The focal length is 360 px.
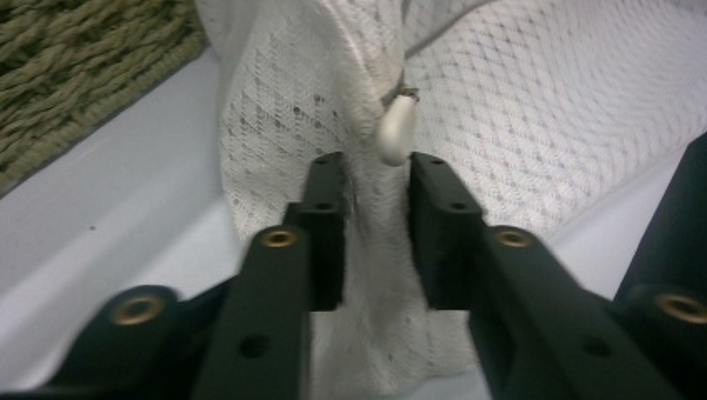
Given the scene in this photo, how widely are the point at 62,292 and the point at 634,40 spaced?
24.0 centimetres

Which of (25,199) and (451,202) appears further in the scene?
(25,199)

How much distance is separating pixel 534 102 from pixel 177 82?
0.141 meters

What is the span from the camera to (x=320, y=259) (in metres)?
0.073

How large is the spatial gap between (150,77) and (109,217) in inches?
2.21

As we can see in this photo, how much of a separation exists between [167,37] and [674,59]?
214 millimetres

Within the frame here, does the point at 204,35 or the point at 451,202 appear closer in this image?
the point at 451,202

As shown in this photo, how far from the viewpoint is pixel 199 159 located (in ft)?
0.433

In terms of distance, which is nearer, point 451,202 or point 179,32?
point 451,202

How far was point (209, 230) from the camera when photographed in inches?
4.76

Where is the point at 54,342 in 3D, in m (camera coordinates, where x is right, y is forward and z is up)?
(-0.086, 0.103, -0.041)

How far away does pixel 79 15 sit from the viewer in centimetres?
10.9

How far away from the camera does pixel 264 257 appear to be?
0.204 feet

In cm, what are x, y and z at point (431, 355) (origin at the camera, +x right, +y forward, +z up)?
(2.0, 9.1, -3.9)

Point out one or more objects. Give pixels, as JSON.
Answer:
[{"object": "mesh", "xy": [376, 275]}]

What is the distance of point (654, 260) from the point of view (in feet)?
0.406

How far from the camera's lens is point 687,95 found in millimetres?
149

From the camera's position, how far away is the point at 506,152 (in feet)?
0.408
